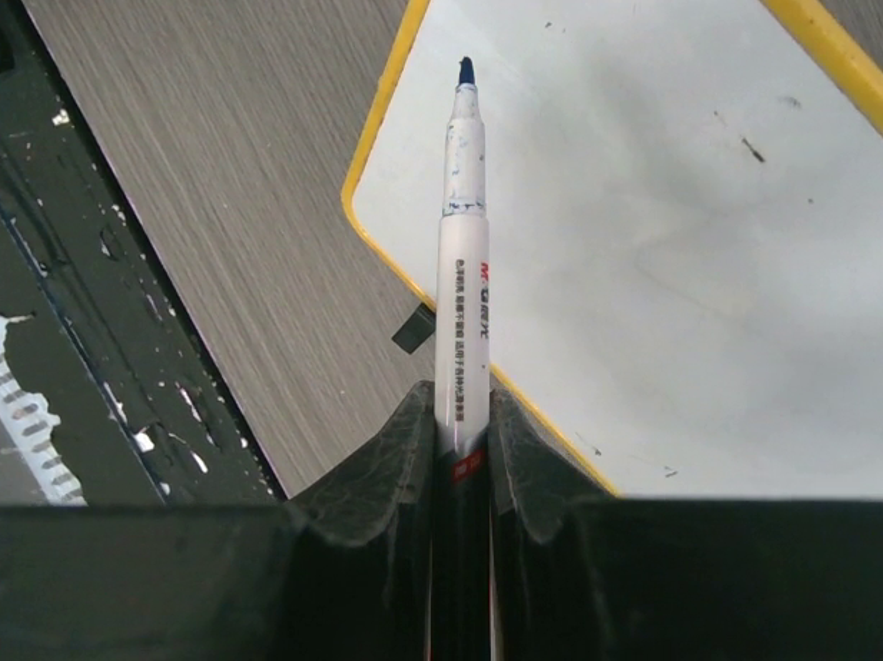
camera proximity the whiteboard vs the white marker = the white marker
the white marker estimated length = 7.9 centimeters
